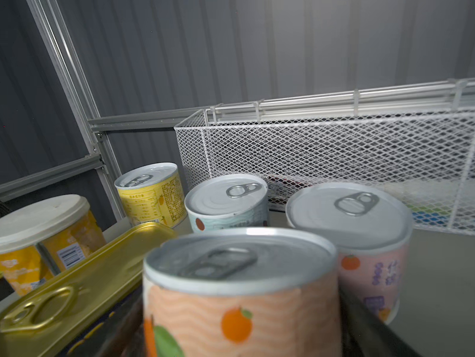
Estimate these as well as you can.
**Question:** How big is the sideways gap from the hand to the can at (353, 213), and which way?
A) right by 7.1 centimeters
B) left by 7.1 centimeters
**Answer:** A) right by 7.1 centimeters

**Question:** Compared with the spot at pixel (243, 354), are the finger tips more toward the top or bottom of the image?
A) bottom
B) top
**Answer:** B) top

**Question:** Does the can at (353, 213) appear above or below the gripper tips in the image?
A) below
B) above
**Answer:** B) above

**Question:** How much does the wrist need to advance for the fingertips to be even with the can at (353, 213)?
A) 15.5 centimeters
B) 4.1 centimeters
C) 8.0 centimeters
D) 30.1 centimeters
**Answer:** B) 4.1 centimeters

